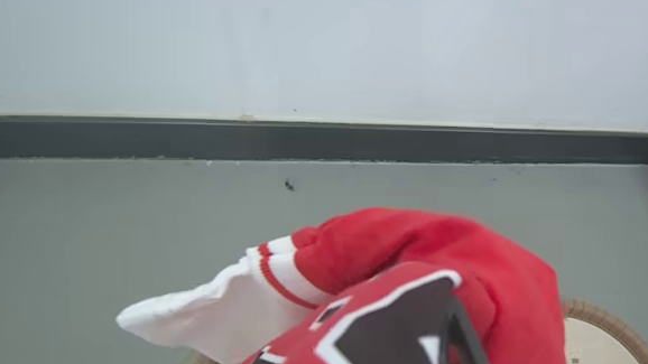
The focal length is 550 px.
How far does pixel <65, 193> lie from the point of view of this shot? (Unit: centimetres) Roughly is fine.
55 cm.
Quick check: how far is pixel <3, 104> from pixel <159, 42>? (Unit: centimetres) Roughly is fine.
16 cm.
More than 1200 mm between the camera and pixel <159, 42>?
No.
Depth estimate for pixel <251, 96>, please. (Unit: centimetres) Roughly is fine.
53 cm.
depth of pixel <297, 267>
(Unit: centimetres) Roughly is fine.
15 cm.
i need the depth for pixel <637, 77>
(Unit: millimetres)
525 mm.
